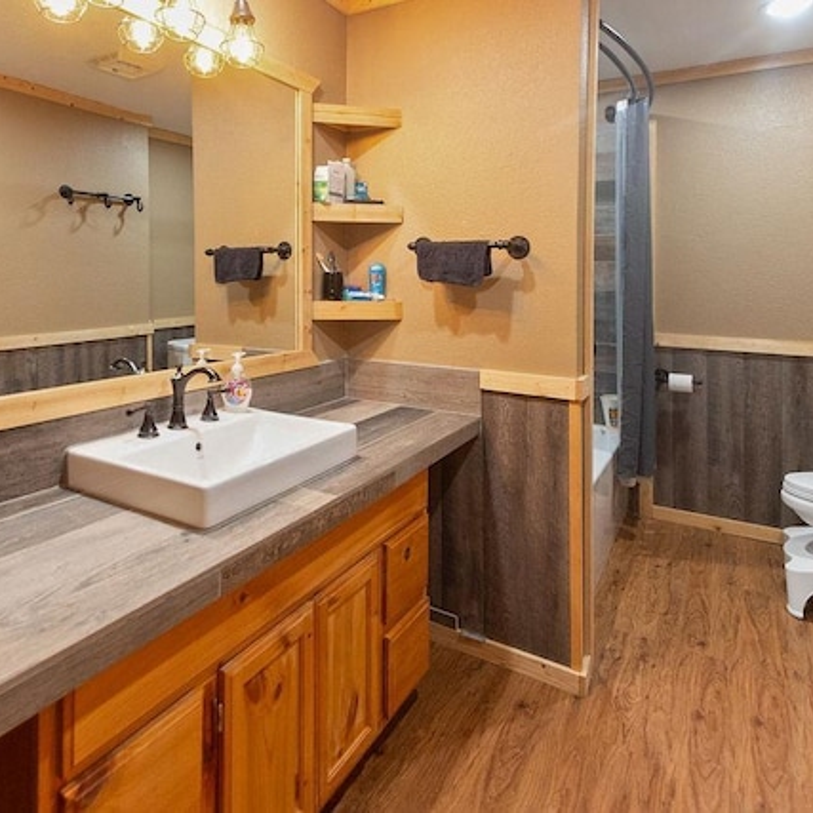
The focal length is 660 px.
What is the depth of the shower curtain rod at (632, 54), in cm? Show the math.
Opposite edges: (599, 19), (652, 103)
Real size ≈ 40.0 cm
Size in pixels = sqrt((652 - 599)^2 + (103 - 19)^2) = 99 px
Depth = focal length * real size / size in pixels = 660 * 40.0 / 99 = 266.7 cm
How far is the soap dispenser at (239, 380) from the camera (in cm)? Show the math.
Opposite edges: (244, 352), (230, 408)
Real size ≈ 15.9 cm
Size in pixels = sqrt((244 - 230)^2 + (408 - 352)^2) = 58 px
Depth = focal length * real size / size in pixels = 660 * 15.9 / 58 = 180.9 cm
